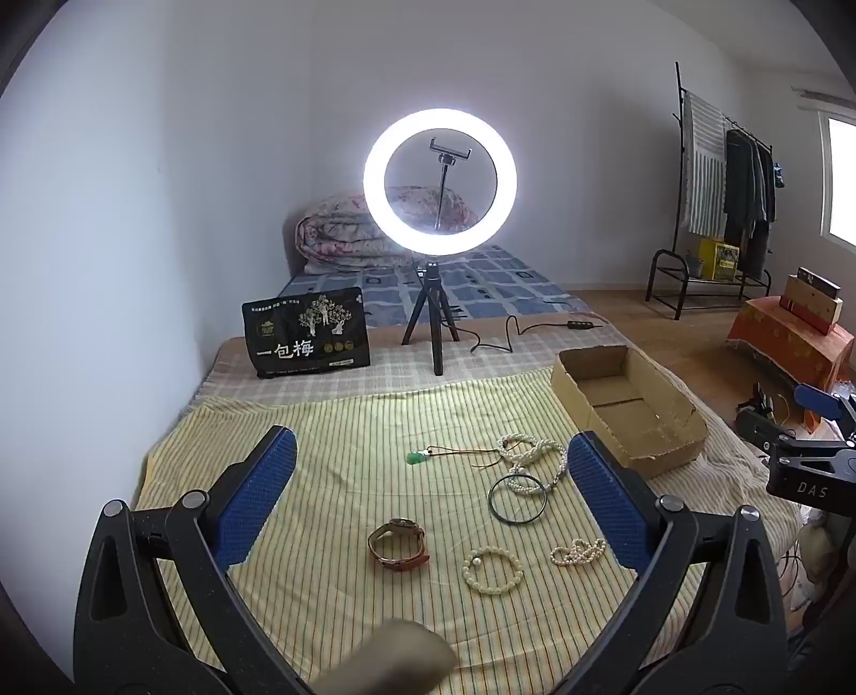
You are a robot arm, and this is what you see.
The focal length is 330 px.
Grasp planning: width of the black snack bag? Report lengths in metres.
0.146
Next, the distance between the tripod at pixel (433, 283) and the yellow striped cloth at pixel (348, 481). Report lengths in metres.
0.380
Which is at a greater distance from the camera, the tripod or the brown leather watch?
tripod
